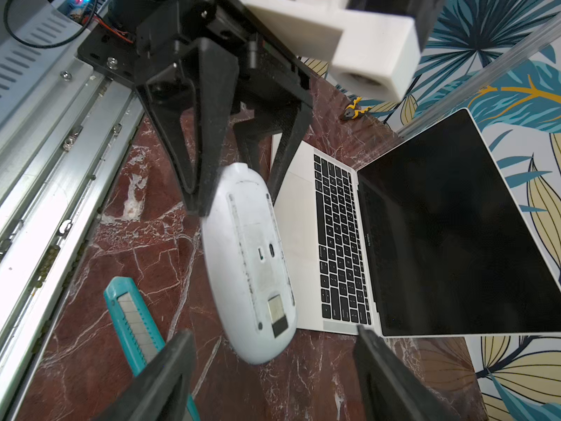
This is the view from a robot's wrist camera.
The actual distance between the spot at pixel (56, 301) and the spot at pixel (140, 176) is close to 13 centimetres.
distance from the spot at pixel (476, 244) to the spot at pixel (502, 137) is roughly 48 centimetres
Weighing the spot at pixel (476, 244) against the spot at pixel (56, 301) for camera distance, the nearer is the spot at pixel (56, 301).
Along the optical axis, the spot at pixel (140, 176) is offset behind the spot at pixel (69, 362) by 8 centimetres.
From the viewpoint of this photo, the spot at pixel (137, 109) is 29 centimetres away.
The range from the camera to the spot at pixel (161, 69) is 12 centimetres.
